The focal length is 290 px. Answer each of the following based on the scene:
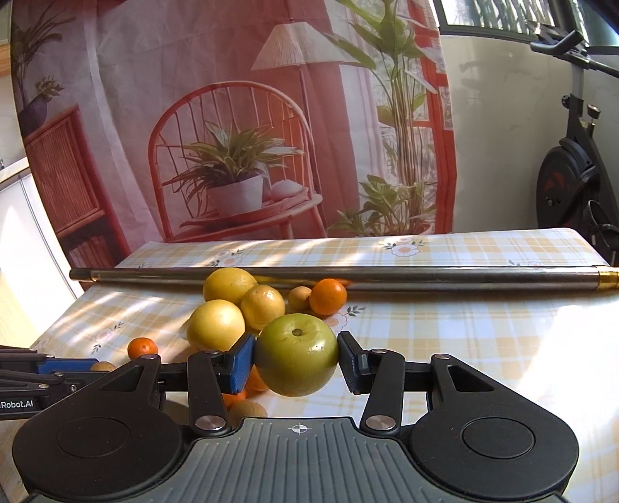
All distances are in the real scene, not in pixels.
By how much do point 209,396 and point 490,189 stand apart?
1.382 m

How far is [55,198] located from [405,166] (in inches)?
37.54

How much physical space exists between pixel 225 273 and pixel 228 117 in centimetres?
44.9

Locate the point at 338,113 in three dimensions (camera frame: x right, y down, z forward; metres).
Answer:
(0.104, -0.394, 0.643)

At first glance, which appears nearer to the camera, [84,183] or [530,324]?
[530,324]

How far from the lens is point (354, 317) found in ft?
0.923

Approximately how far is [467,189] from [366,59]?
2.604ft

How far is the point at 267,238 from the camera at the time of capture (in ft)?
2.424

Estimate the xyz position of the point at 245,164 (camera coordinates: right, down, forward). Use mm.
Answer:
(-122, -249, 642)

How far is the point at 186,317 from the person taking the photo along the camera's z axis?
34.0 centimetres

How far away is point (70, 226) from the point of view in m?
0.562

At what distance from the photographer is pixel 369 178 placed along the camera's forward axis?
29.67 inches

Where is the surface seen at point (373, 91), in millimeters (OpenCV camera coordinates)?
(200, -469, 632)

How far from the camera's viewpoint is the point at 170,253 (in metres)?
0.536

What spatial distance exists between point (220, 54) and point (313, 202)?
1.472 ft

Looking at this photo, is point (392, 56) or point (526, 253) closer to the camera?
point (526, 253)

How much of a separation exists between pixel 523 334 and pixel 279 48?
0.702 metres

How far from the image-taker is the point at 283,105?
59.8 centimetres

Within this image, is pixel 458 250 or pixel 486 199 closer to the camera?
pixel 458 250

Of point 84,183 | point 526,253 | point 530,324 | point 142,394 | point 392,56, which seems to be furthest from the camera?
point 392,56

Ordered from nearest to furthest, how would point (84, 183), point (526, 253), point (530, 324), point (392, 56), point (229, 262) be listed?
1. point (530, 324)
2. point (526, 253)
3. point (229, 262)
4. point (84, 183)
5. point (392, 56)

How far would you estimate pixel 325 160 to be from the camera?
2.299ft

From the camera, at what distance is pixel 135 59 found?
17.42 inches
